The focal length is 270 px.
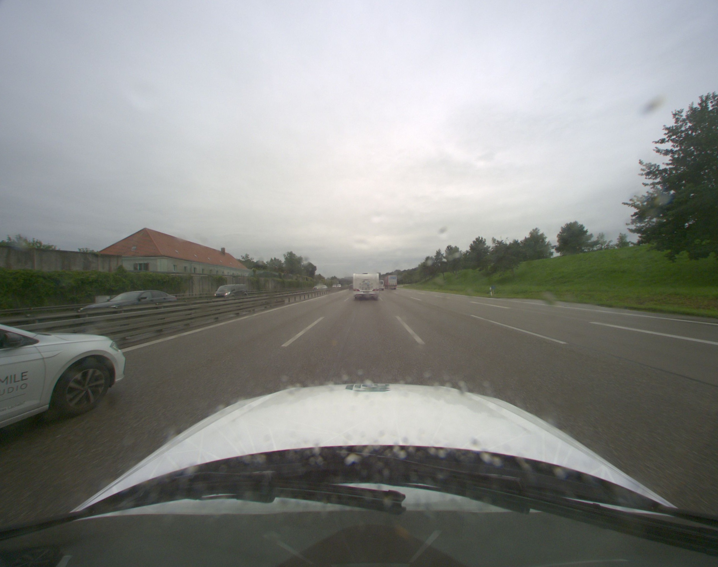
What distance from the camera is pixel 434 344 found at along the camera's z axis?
21.6 feet

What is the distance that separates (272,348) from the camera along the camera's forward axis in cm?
637

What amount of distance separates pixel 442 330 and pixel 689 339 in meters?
6.12

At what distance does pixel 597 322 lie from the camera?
983 centimetres

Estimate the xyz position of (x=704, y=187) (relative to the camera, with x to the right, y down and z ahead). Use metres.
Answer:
(22.12, -6.06, 17.44)

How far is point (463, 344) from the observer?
661cm

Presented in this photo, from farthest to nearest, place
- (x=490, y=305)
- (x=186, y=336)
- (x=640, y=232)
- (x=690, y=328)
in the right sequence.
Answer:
(x=640, y=232) > (x=490, y=305) > (x=690, y=328) > (x=186, y=336)

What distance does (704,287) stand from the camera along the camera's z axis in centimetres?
1692

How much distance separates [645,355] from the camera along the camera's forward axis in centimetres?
539

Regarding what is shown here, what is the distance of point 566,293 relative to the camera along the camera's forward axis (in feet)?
76.0

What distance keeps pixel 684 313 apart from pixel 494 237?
4945 centimetres

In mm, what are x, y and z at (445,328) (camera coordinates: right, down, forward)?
(2685, 1527, 8889)

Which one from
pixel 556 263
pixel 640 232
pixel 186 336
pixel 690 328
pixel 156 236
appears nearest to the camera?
pixel 186 336

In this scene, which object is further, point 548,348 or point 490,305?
point 490,305

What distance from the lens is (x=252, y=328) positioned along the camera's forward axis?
30.9 feet

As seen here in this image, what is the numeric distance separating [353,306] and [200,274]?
38.6 metres

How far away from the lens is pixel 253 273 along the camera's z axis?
66909mm

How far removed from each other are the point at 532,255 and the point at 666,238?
217ft

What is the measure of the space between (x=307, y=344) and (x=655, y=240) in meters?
27.3

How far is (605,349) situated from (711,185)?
26.7 metres

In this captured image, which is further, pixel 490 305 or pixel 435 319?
pixel 490 305

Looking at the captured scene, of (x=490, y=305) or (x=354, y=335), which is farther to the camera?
(x=490, y=305)

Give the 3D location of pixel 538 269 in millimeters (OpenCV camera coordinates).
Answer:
(29689, -2069, 45617)
